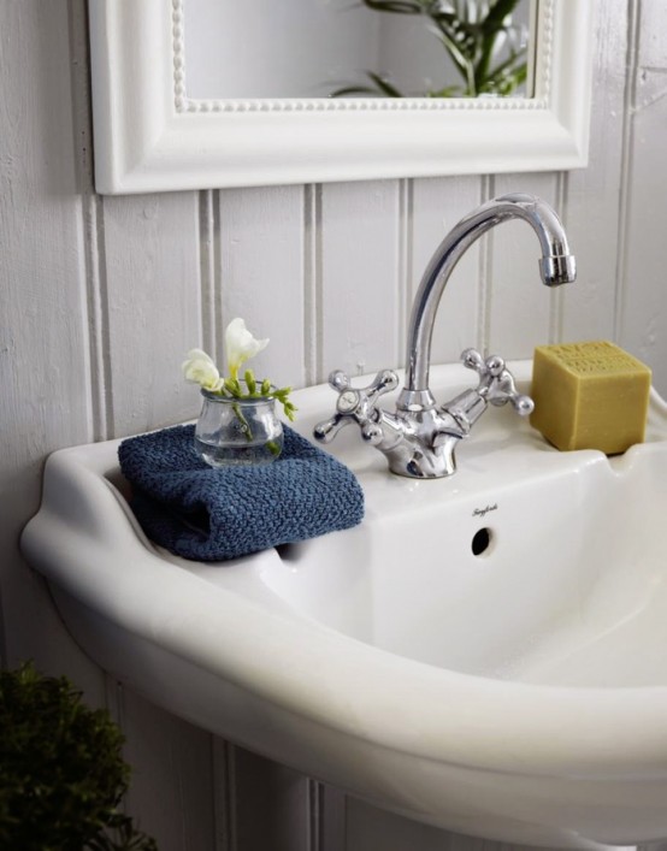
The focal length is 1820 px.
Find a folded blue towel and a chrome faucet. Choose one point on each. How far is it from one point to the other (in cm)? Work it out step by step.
Folded blue towel: pixel (236, 495), depth ≈ 117.3 cm
Chrome faucet: pixel (415, 403), depth ≈ 133.9 cm
Offset across the image ≈ 13.7 cm
Depth offset = 133.9 − 117.3 = 16.6 cm
Straight-line distance = √(offset across the image² + depth offset²) = √(13.7² + 16.6²) = 21.5 cm
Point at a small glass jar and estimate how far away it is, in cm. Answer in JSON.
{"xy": [237, 431], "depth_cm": 123.7}
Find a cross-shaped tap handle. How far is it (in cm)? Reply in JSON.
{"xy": [356, 406], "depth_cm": 130.7}
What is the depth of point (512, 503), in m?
1.333
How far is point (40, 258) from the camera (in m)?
1.226
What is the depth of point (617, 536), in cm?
140.4
